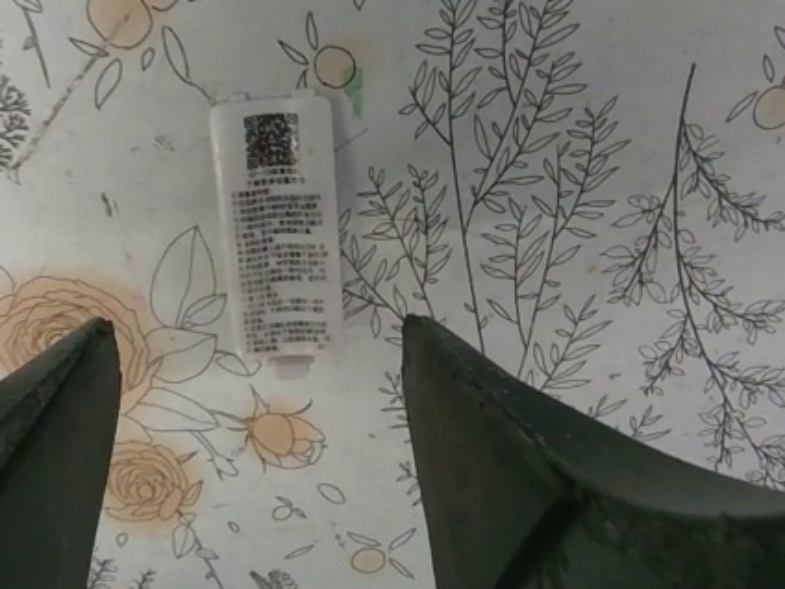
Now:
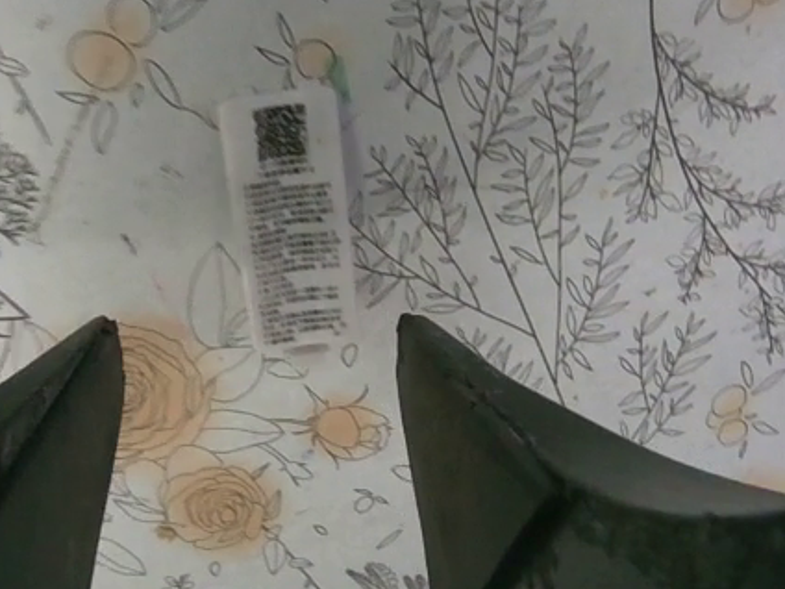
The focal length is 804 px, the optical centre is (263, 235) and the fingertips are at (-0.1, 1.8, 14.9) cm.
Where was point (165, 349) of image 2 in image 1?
[120, 316]
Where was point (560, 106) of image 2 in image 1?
[570, 172]
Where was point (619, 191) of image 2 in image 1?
[608, 270]
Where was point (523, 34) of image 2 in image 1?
[550, 91]
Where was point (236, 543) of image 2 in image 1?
[147, 520]
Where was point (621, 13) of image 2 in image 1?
[654, 94]
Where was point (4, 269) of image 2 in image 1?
out of view
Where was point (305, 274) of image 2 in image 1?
[290, 284]
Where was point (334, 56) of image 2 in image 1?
[354, 68]
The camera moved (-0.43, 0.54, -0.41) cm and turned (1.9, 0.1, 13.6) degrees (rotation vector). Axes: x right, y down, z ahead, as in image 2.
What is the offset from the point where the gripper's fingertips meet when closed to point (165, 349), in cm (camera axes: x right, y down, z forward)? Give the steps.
Match in image 1: (120, 316)
Lens distortion: small
Without the rotation = (120, 316) rotated by (-1.9, -0.1, -13.6) degrees = (144, 375)
Parallax in y = 375 - 349 = 26 px
Pixels from centre = 375 - 235 = 140 px
Depth = (focal length * move down - pixels from centre * move ahead) / parallax = (804 * 0.54 - 140 * (-0.41)) / 26 = (434.16 - (-57.4)) / 26 = 491.56 / 26 = 18.9 cm
Right of the camera = (x - centre x) * depth / focal length = (165 - 263) * 18.9 / 804 = -2.3 cm
Down from the camera = (y - centre y) * depth / focal length = (349 - 235) * 18.9 / 804 = 2.7 cm
From the fingertips = (right, down, depth) - fingertips = (-2.3, 2.7, 18.9) - (-0.1, 1.8, 14.9) = (-2.2, 0.9, 4.0) cm
Between the fingers? no
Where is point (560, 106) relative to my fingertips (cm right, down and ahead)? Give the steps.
Match in image 1: (570, 172)
Lens distortion: small
Without the rotation = (570, 172) rotated by (-1.9, -0.1, -13.6) degrees = (547, 129)
Parallax in y = 129 - 106 = 23 px
Pixels from centre = 129 - 235 = -106 px
Depth = (focal length * move down - pixels from centre * move ahead) / parallax = (804 * 0.54 - (-106) * (-0.41)) / 23 = (434.16 - 43.46) / 23 = 390.7 / 23 = 17.0 cm
Right of the camera = (x - centre x) * depth / focal length = (560 - 263) * 17.0 / 804 = 6.3 cm
Down from the camera = (y - centre y) * depth / focal length = (106 - 235) * 17.0 / 804 = -2.7 cm
From the fingertips = (right, down, depth) - fingertips = (6.3, -2.7, 17.0) - (-0.1, 1.8, 14.9) = (6.4, -4.5, 2.1) cm
Between the fingers? no
